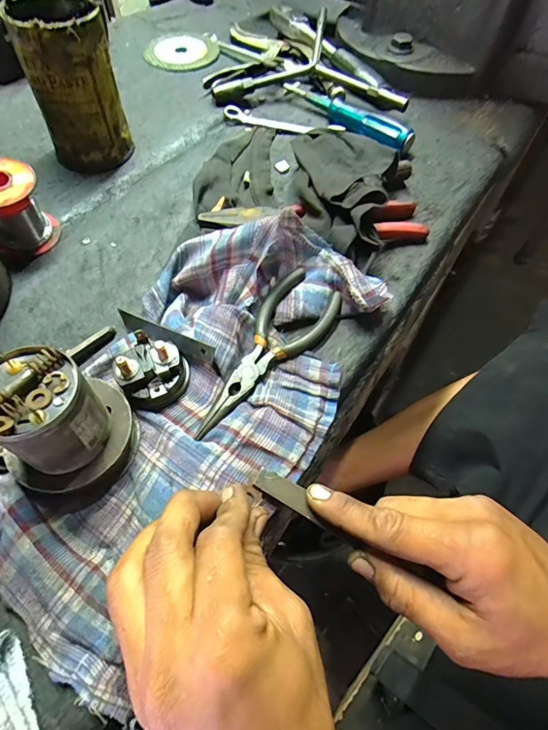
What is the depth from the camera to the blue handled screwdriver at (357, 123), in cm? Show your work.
Edges: (283, 87), (413, 143)
True span across the view ≈ 16.0 cm
Span in pixels = √((413 - 283)² + (143 - 87)²) = 142 px
Focal length ≈ 390 px
Depth = focal length · true span / span in pixels = 390 · 16.0 / 142 = 43.9 cm
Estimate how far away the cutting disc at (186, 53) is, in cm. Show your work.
Edges: (143, 56), (220, 51)
True span across the view ≈ 10.5 cm
Span in pixels = √((220 - 143)² + (56 - 51)²) = 77 px
Depth = focal length · true span / span in pixels = 390 · 10.5 / 77 = 53.2 cm
